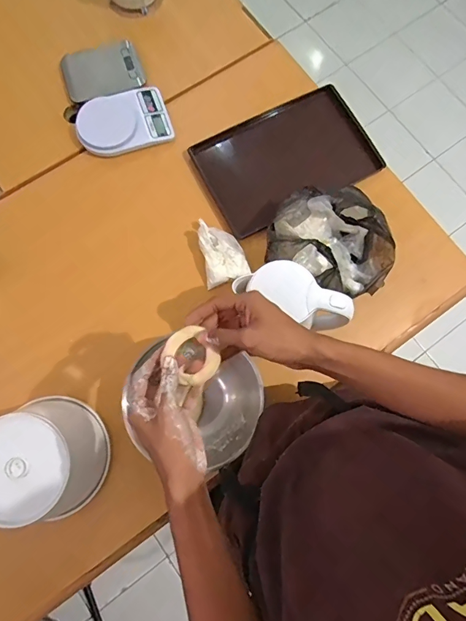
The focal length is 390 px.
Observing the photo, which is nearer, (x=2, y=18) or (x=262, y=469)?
(x=262, y=469)

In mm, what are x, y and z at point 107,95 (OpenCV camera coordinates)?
(-275, -473, 866)

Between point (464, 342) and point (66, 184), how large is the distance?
1.483 meters

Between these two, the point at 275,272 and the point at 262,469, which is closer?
the point at 262,469

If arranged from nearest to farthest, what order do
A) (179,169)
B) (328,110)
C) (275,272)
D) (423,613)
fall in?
(423,613), (275,272), (179,169), (328,110)

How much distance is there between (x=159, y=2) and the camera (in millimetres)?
951

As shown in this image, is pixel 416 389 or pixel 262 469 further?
pixel 262 469

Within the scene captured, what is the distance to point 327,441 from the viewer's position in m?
0.402

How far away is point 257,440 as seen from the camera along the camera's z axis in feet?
1.831

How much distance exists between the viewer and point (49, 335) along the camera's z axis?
31.37 inches

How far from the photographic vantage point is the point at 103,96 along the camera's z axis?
85.7 cm

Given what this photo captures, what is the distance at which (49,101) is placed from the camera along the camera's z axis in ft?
2.859

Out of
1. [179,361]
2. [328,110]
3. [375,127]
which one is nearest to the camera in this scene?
[179,361]

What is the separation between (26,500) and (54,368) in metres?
0.255

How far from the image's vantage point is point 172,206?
850 millimetres

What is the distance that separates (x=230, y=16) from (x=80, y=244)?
0.667 m

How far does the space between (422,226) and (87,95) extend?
0.788 meters

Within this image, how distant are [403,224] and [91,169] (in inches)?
26.77

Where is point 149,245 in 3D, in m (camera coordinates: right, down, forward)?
(-0.181, -0.140, 0.853)

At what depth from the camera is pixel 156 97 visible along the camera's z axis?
876 mm

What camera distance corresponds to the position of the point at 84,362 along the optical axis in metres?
0.796

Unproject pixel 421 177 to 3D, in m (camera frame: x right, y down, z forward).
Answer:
(0.865, -0.612, 1.810)

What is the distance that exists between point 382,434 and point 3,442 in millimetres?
552
